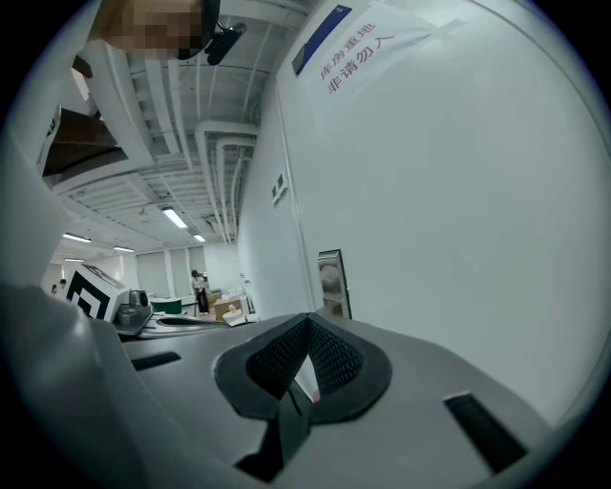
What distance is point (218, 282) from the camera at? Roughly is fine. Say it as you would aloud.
Three hundred fifty-eight centimetres.
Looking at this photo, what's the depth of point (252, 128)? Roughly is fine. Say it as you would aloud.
One hundred one centimetres.
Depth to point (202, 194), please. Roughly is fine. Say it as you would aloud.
Two hundred thirty-two centimetres.
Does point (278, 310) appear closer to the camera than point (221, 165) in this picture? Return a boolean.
True
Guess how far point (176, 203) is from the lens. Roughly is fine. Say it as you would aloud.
Two hundred eighteen centimetres.
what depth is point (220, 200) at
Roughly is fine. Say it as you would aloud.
Two hundred twenty-five centimetres.
